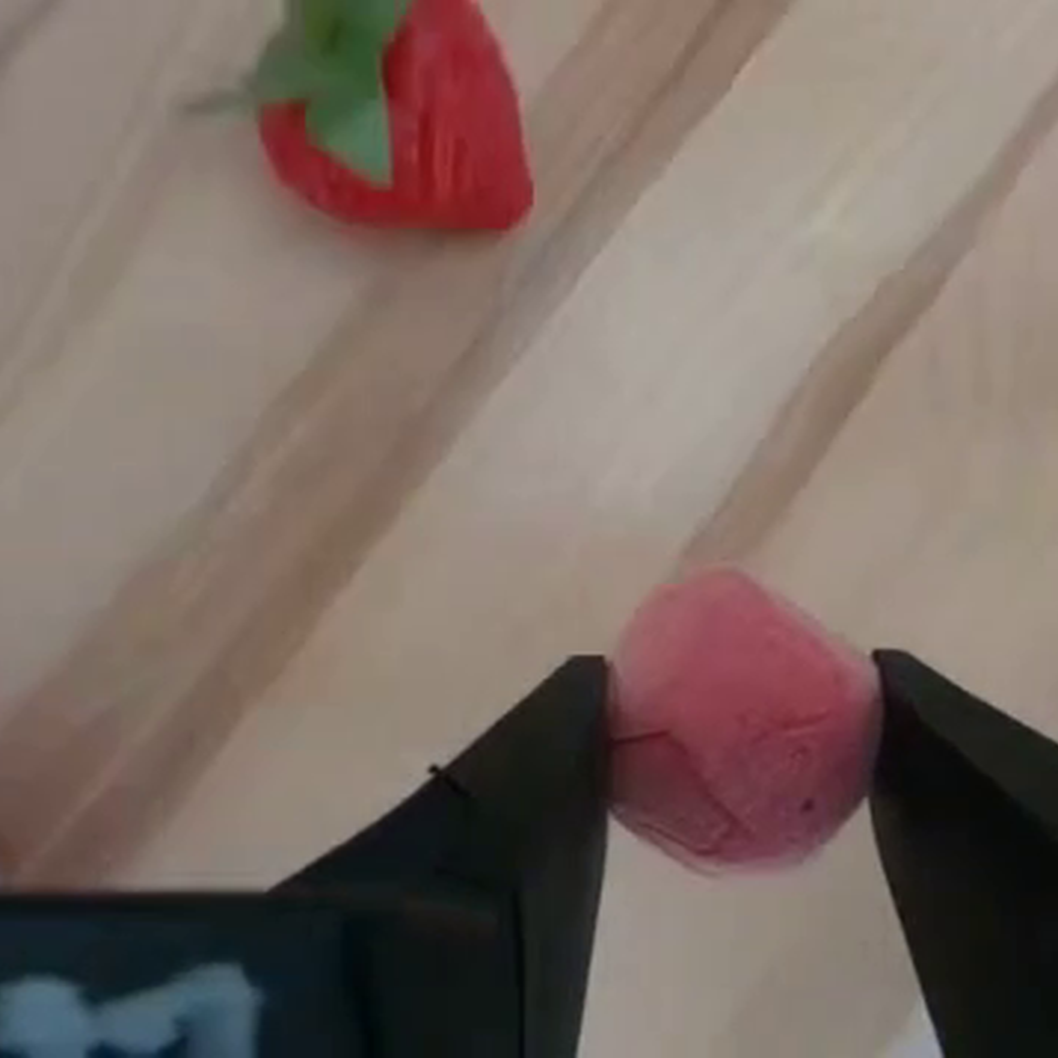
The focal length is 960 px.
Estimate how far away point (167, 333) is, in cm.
12.4
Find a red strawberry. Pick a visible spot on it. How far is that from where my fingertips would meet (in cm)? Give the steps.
Where the fingertips would meet: pixel (732, 691), depth ≈ 10.9 cm
Red strawberry: pixel (383, 93), depth ≈ 10.2 cm
Forward = object depth - fingertip depth = 10.2 - 10.9 = -0.7 cm
Right of the fingertips ≈ -3.8 cm
Down from the fingertips ≈ -6.5 cm
Distance = √(forward² + right² + down²) = √((-0.7)² + (-3.8)² + (-6.5)²) = 7.6 cm
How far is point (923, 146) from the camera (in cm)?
15.3
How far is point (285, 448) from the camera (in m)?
0.130
